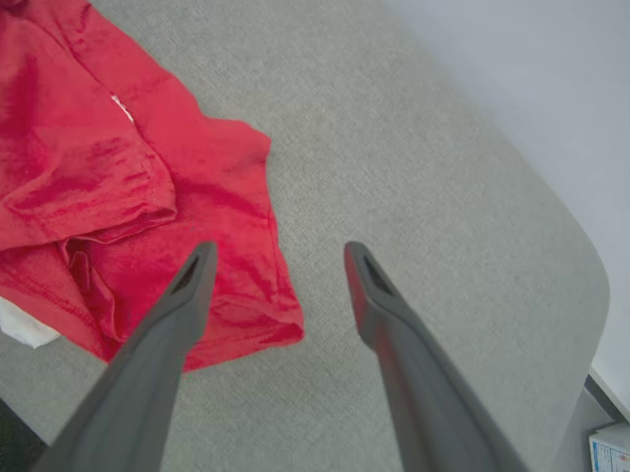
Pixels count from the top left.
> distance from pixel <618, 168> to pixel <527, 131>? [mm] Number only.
127
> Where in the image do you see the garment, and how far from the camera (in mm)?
<105, 183>, 187 mm
